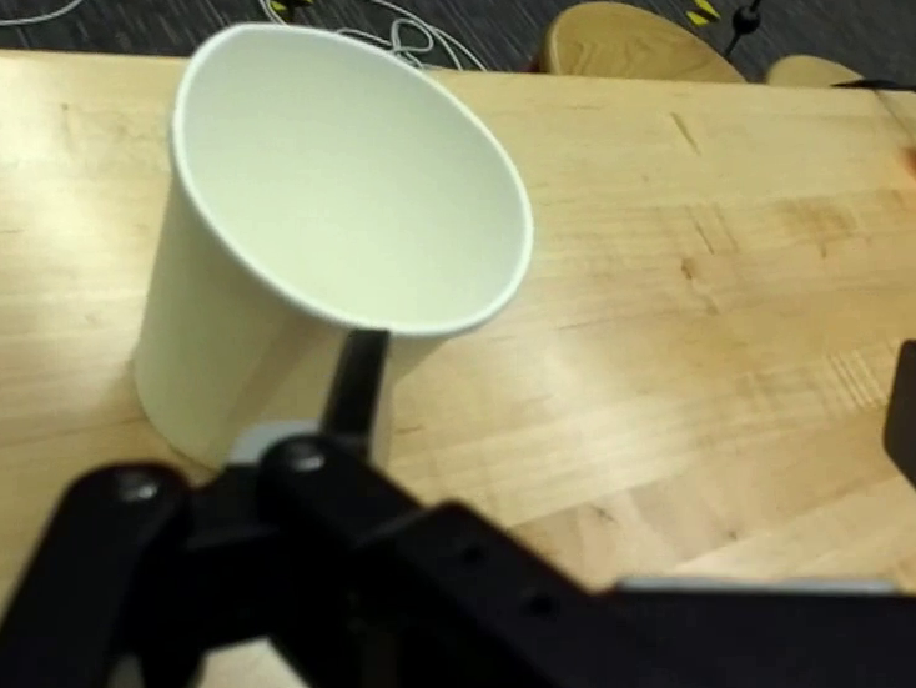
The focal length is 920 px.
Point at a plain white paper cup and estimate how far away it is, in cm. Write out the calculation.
Location: (210, 341)
Opposite edges: (161, 232), (517, 289)
Size in the image = sqrt((517 - 161)^2 + (289 - 232)^2) = 361 px
Real size: about 7.3 cm
Distance from the camera = focal length * real size / size in the image = 920 * 7.3 / 361 = 18.6 cm
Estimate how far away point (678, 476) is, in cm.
30.9
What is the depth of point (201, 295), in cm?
18.2
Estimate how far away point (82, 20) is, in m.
1.73
